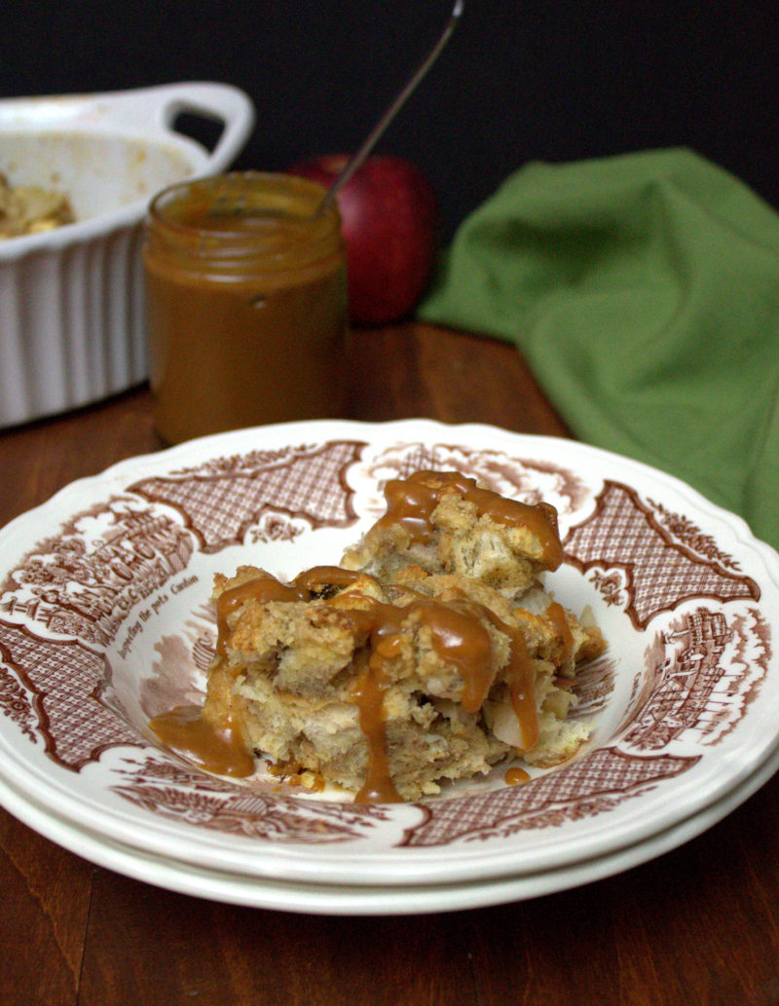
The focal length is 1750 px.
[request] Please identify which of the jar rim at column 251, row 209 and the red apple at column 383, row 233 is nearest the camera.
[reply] The jar rim.
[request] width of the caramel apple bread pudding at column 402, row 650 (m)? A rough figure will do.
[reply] Approx. 0.11 metres.
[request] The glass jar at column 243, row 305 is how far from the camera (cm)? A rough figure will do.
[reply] Approx. 60 centimetres.
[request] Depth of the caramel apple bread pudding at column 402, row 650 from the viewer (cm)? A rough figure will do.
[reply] Approx. 44 centimetres.
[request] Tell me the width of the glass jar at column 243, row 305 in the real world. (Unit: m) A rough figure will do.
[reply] Approx. 0.07 metres.
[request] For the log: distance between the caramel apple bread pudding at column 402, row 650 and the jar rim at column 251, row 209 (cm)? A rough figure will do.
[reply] Approx. 25 centimetres.
